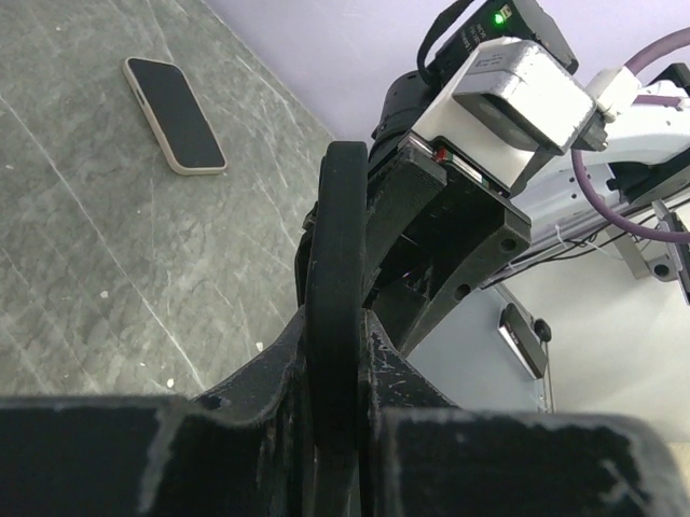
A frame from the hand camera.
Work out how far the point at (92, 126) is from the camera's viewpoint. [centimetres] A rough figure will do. Approx. 47 centimetres
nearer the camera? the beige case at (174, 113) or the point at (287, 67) The beige case at (174, 113)
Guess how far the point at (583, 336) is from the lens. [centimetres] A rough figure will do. Approx. 113 centimetres
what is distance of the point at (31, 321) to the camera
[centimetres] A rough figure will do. Approx. 36 centimetres
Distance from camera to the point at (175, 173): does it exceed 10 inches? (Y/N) Y
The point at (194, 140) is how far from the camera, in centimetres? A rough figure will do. Approx. 55 centimetres
